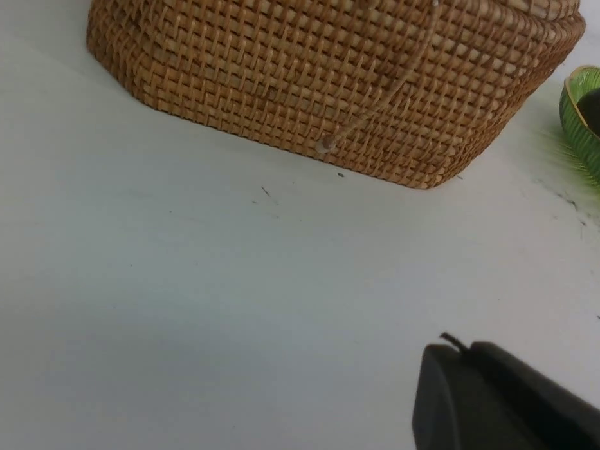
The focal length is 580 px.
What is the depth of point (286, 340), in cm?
25.8
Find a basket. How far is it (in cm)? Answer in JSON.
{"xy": [334, 84], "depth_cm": 31.6}
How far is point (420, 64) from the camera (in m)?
0.30
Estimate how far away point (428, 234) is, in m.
0.36
